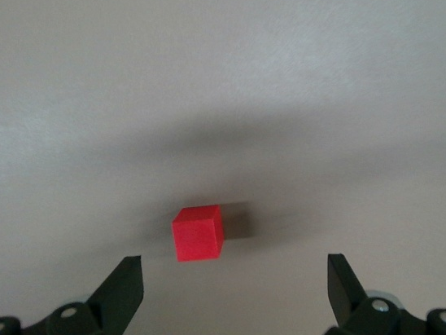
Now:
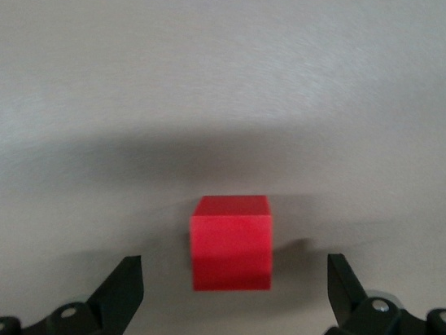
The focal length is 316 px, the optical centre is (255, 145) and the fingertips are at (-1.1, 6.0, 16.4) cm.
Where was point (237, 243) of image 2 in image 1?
[199, 236]
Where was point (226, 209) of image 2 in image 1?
[193, 217]
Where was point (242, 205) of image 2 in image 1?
[203, 214]
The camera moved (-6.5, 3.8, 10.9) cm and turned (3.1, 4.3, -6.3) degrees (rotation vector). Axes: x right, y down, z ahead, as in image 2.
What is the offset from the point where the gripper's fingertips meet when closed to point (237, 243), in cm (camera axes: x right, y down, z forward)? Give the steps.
In image 1: (199, 236)
Lens distortion: small
Corrected for the turn = (199, 236) rotated by (-3.1, -4.3, 6.3) degrees = (162, 248)
Shift in x = 162 − 237 = -75 px
Pixels from centre = 162 − 255 = -93 px
Depth = (focal length × move right − pixels from centre × move ahead) ÷ shift = (316 × (-6.5) − (-93) × 10.9) ÷ (-75) = (-2054 − (-1013.7)) ÷ (-75) = -1040.3 ÷ (-75) = 13.9 cm
Right of the camera = (x − centre x) × depth ÷ focal length = (237 − 255) × 13.9 ÷ 316 = -0.8 cm
Down from the camera = (y − centre y) × depth ÷ focal length = (243 − 145) × 13.9 ÷ 316 = 4.3 cm
Offset = (right, down, depth) − fingertips = (-0.8, 4.3, 13.9) − (-1.1, 6.0, 16.4) = (0.3, -1.7, -2.5) cm
Would closing now pinch that exact spot? no
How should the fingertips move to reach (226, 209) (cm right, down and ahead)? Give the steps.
In image 1: (193, 217)
Lens distortion: small
Corrected for the turn = (193, 217) rotated by (-3.1, -4.3, 6.3) degrees = (158, 228)
Shift in x = 158 − 226 = -68 px
Pixels from centre = 158 − 255 = -97 px
Depth = (focal length × move right − pixels from centre × move ahead) ÷ shift = (316 × (-6.5) − (-97) × 10.9) ÷ (-68) = (-2054 − (-1057.3)) ÷ (-68) = -996.7 ÷ (-68) = 14.7 cm
Right of the camera = (x − centre x) × depth ÷ focal length = (226 − 255) × 14.7 ÷ 316 = -1.3 cm
Down from the camera = (y − centre y) × depth ÷ focal length = (209 − 145) × 14.7 ÷ 316 = 3.0 cm
Offset = (right, down, depth) − fingertips = (-1.3, 3.0, 14.7) − (-1.1, 6.0, 16.4) = (-0.2, -3.0, -1.7) cm
Would closing now pinch that exact spot? no
